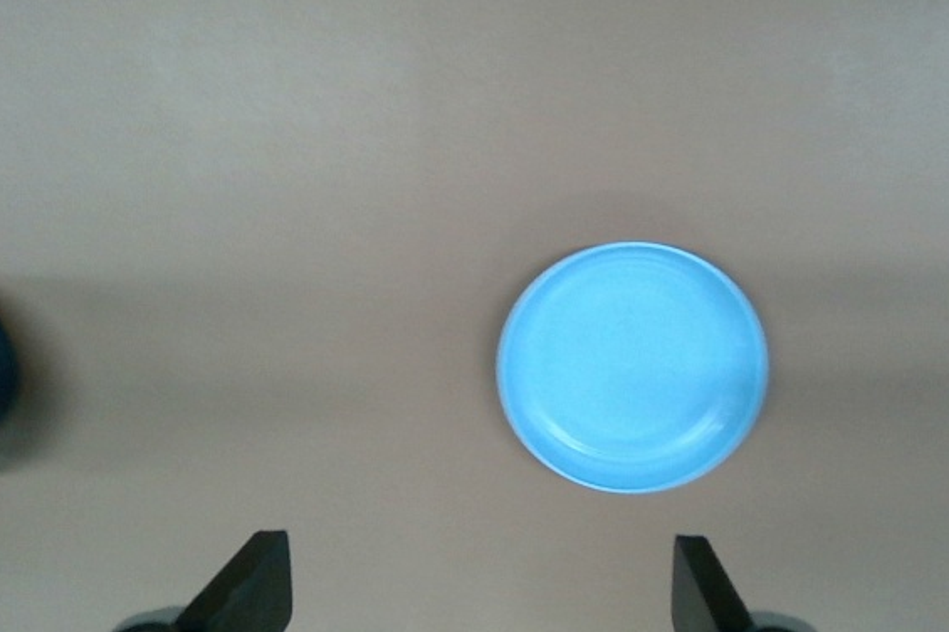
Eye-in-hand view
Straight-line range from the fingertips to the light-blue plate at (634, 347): 35.6 cm.
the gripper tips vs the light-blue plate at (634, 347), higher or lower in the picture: Lower.
